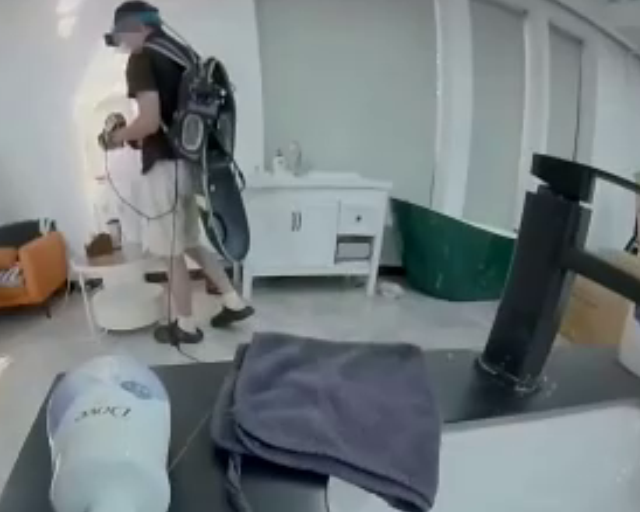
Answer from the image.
the point at <358, 260> to the point at <87, 87> dist (meters) = 2.3
the point at <129, 286> → the bottle seen at <101, 447> length (meters) = 2.2
depth to the bottle seen at <101, 447> (meters) = 0.1
the point at <218, 302> depth from viewpoint (meters) = 2.4
the point at <129, 286> z distance from camera (meters) = 2.0
the point at <3, 232> depth (from camera) (meters) = 2.1
